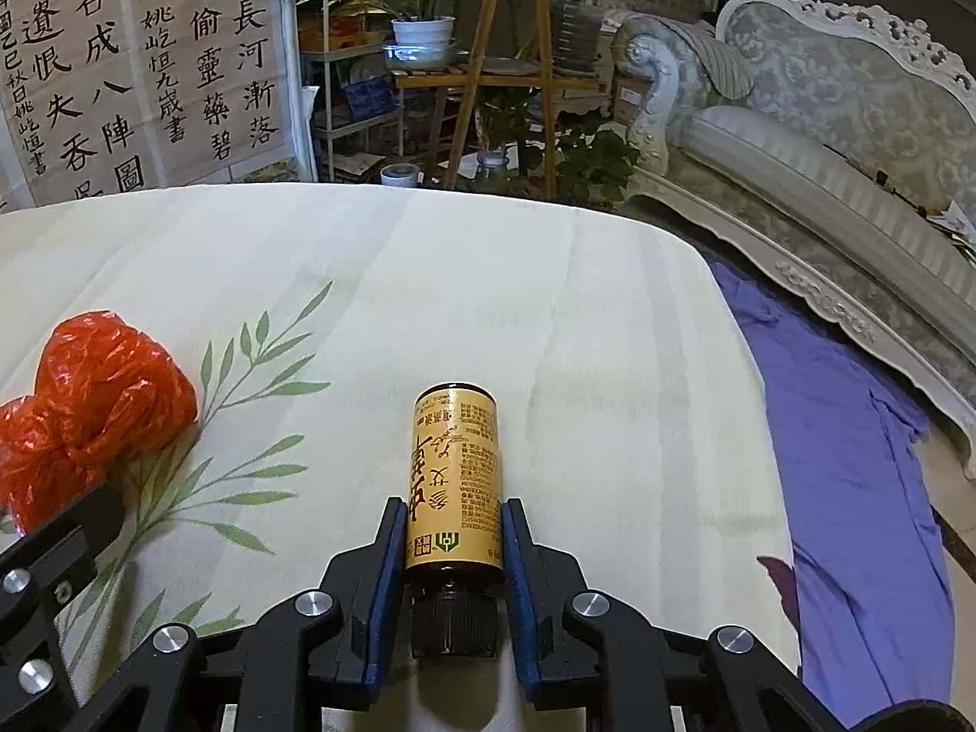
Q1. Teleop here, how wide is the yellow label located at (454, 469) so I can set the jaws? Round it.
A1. 2 cm.

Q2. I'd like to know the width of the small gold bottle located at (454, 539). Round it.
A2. 2 cm.

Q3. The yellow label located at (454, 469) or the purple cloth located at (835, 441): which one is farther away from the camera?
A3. The purple cloth.

